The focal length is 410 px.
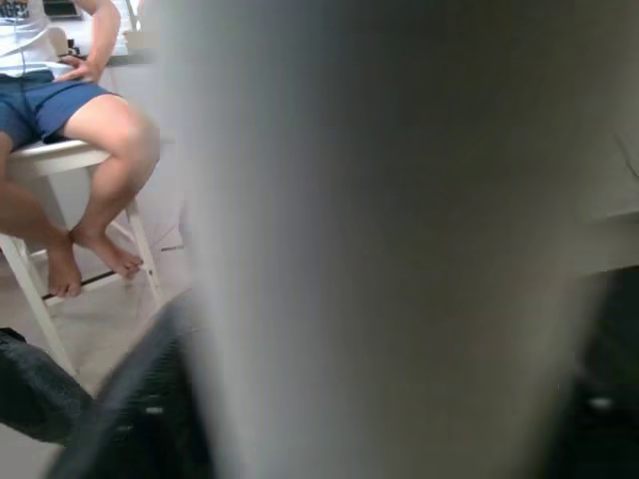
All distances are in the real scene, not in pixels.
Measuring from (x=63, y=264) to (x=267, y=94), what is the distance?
1230 mm

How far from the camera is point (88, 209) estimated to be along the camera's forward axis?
1.051 metres

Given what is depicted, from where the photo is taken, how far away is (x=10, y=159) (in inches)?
36.39

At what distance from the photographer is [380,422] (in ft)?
0.216

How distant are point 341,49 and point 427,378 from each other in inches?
1.89

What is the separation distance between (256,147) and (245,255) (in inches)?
0.69

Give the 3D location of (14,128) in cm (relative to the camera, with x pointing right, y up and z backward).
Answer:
(-70.1, 25.1, -92.2)

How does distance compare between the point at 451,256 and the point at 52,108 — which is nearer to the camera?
the point at 451,256

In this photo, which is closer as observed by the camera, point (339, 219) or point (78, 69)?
point (339, 219)

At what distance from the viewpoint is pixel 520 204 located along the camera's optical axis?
4.4 centimetres

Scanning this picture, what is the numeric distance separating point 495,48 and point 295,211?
0.101ft

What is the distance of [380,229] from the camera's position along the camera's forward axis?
5.6cm

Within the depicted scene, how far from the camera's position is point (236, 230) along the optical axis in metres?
0.058

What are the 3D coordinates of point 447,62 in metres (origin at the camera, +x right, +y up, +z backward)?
(0.015, 0.021, -0.048)

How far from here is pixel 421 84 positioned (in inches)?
1.93

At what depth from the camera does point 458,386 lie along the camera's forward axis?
61 mm

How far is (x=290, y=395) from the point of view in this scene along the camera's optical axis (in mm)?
67

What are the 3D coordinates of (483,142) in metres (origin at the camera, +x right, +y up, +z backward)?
(0.019, 0.011, -0.046)

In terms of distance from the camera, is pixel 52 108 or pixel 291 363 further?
pixel 52 108
